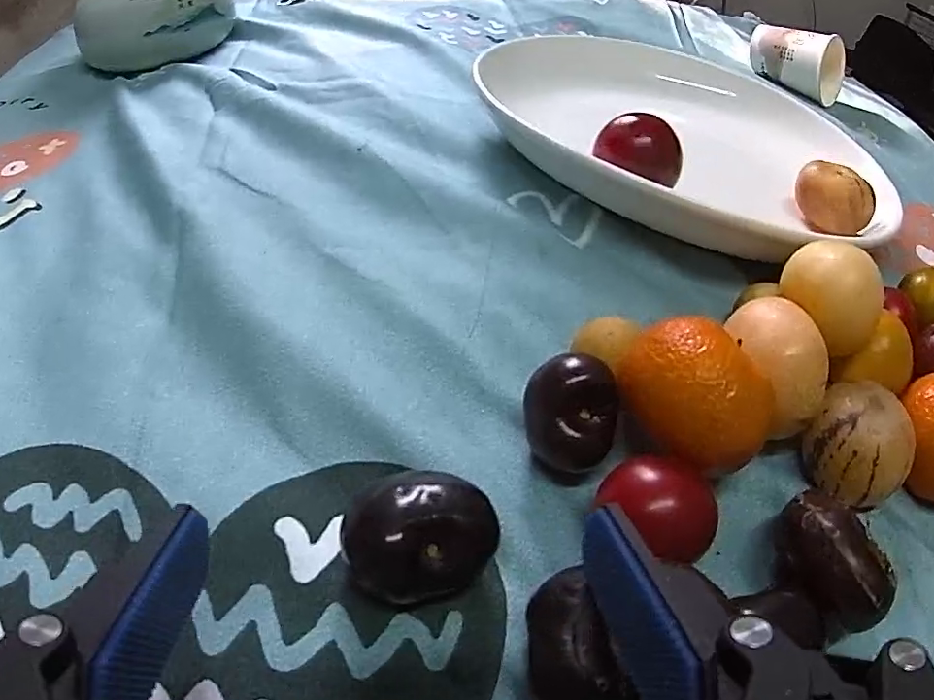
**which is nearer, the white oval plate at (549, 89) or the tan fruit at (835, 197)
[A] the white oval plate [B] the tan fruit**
[B]

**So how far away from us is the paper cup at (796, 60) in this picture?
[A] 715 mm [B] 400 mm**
[B]

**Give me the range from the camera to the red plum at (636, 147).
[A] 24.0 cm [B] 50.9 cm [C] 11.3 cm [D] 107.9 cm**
[A]

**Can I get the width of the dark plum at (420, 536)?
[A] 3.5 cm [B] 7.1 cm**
[A]

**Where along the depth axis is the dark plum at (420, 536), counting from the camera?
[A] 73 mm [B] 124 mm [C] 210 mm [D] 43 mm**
[B]

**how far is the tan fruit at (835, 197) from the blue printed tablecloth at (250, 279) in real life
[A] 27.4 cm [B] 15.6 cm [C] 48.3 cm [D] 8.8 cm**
[A]

